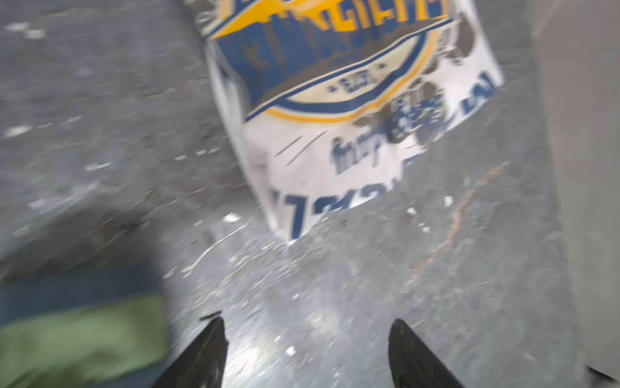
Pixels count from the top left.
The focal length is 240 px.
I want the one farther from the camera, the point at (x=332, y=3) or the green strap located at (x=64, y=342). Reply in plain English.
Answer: Of the point at (x=332, y=3) and the green strap located at (x=64, y=342), the more remote from the camera is the point at (x=332, y=3).
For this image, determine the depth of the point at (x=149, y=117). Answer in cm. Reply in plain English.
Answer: Along the camera's viewing axis, the point at (x=149, y=117) is 15.1cm out.
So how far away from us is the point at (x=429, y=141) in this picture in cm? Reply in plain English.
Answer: The distance from the camera to the point at (x=429, y=141) is 17.6cm.
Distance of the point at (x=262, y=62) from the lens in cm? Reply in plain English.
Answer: From where the picture was taken, the point at (x=262, y=62) is about 14.2cm away.
